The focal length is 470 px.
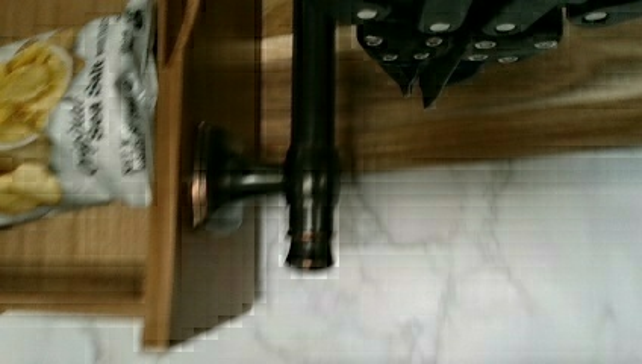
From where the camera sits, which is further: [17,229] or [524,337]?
[17,229]

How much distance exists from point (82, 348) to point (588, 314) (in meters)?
0.326

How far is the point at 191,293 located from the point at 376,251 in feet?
0.397

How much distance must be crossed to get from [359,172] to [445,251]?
7.0 cm

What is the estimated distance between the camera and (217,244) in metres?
0.240

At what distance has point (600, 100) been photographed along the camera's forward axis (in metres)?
0.259

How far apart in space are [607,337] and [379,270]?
0.423 feet

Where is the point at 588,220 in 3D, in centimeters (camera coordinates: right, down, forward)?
(14.7, 2.5, 26.4)

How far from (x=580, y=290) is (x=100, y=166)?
275 millimetres

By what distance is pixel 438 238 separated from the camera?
28.3 centimetres

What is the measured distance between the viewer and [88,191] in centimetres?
28.0

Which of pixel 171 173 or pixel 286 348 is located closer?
pixel 171 173

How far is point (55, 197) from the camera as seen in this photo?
0.928 ft

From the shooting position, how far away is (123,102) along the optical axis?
10.23 inches

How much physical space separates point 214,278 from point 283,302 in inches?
3.04

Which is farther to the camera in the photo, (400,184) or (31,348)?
(31,348)

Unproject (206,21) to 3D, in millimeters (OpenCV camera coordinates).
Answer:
(-61, -77, 234)

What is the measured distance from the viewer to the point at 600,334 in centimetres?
25.6

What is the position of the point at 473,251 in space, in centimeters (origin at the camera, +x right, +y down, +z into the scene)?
(8.6, 4.4, 27.7)

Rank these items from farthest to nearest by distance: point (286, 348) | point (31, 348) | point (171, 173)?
point (31, 348), point (286, 348), point (171, 173)

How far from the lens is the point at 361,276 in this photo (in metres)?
0.291

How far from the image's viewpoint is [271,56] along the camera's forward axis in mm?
305

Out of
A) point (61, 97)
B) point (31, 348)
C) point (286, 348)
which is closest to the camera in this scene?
point (61, 97)
